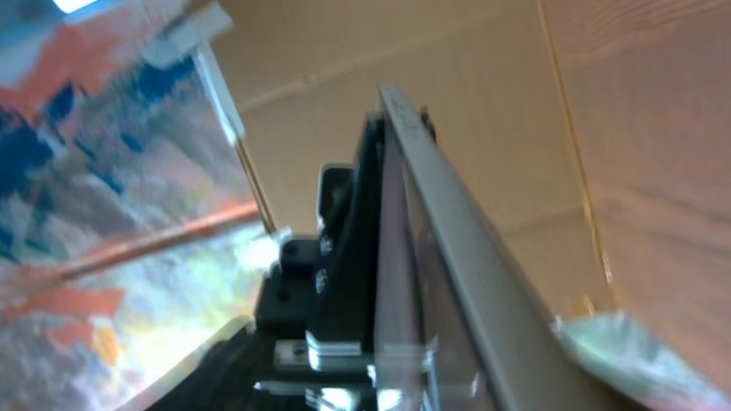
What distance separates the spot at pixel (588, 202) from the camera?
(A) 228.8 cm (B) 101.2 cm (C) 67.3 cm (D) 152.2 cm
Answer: (C) 67.3 cm
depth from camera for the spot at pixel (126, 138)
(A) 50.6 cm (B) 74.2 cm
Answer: (B) 74.2 cm
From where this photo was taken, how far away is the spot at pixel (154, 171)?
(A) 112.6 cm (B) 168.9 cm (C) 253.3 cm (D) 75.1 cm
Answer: (D) 75.1 cm
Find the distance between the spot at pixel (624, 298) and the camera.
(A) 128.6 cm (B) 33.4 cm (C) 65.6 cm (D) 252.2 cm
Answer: (C) 65.6 cm
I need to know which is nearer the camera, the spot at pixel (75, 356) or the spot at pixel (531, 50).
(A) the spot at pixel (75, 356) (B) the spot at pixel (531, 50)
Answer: (B) the spot at pixel (531, 50)
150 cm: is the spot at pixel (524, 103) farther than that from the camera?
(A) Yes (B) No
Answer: (B) No
